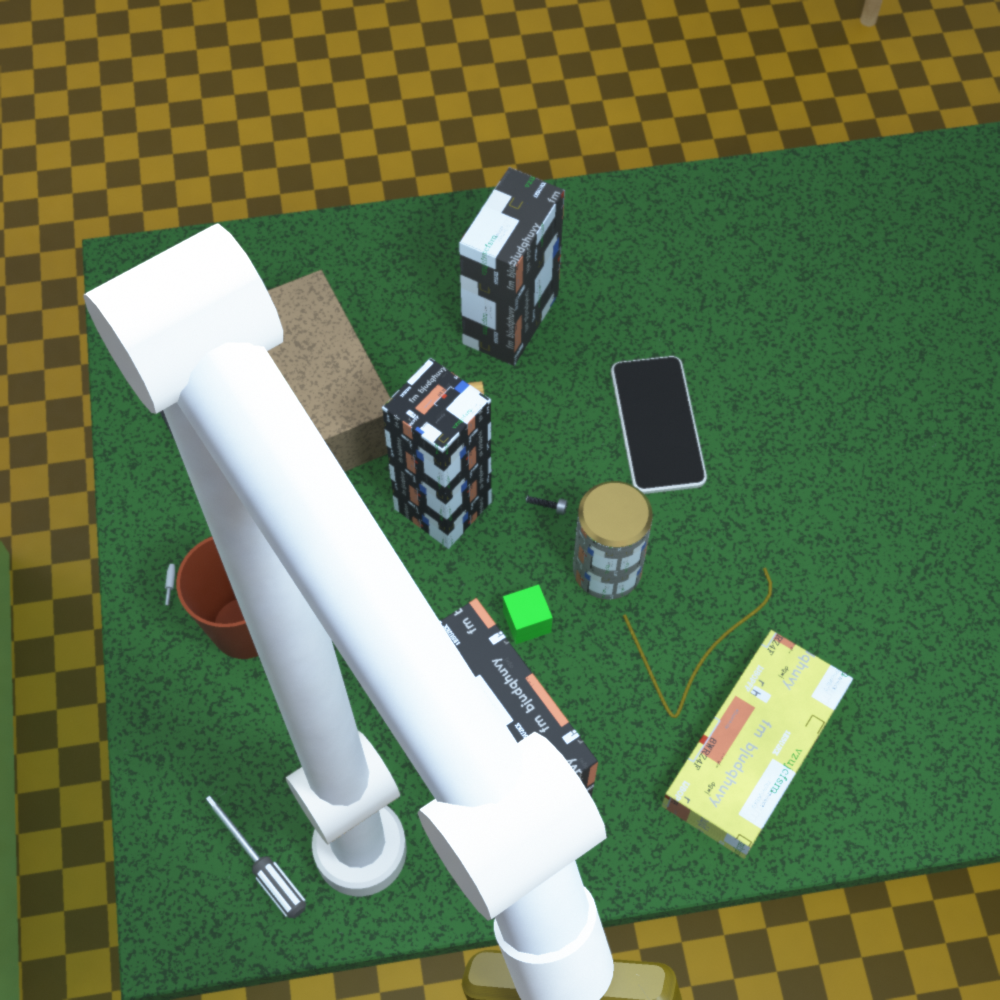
The depth of the box @ (511, 265) is 1.47 meters.
The camera sees the cube @ (527, 614) at a depth of 1.46 meters.
The camera sees the screwdriver @ (266, 870) at a depth of 1.36 meters.
Pixel (582, 19) appears at a camera distance of 2.79 meters.
From the lens, pixel (0, 323) is about 2.49 meters away.
Relative to the camera, pixel (207, 709) sits at a depth of 1.45 meters.
Comparing pixel (756, 850) with pixel (757, 8), the nearer to the camera is pixel (756, 850).
